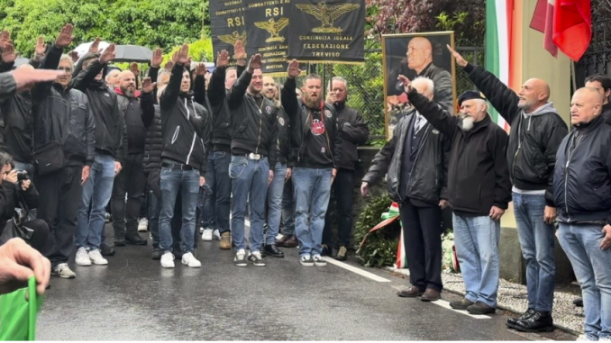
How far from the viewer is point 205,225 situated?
595 inches

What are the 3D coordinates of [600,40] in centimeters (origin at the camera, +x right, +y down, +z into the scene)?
(297, -132, 1076)

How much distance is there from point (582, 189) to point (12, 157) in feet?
18.6

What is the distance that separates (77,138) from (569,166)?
562cm

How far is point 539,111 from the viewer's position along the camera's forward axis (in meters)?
8.67

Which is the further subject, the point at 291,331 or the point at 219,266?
the point at 219,266

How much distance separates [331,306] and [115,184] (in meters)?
5.63

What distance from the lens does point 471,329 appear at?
8453 mm

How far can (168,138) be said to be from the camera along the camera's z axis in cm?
1205

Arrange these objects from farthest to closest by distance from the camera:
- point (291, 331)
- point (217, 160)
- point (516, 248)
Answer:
point (217, 160)
point (516, 248)
point (291, 331)

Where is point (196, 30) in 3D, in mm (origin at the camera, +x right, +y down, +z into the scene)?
(-4395, -5679, 42875)

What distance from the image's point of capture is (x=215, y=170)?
45.6 ft

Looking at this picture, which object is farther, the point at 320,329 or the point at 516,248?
the point at 516,248

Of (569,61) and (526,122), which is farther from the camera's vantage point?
(569,61)

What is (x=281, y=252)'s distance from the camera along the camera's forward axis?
43.3 ft

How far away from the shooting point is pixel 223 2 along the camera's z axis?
16.2m

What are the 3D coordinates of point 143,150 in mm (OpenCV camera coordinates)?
(-2182, -280, 14406)

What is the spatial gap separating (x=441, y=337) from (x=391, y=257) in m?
4.20

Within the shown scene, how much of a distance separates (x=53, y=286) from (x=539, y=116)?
4.96 meters

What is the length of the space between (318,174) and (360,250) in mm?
1030

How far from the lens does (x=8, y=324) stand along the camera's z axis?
3.01 m

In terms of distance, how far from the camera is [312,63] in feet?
49.4

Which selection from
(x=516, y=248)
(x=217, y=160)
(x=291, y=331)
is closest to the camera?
(x=291, y=331)
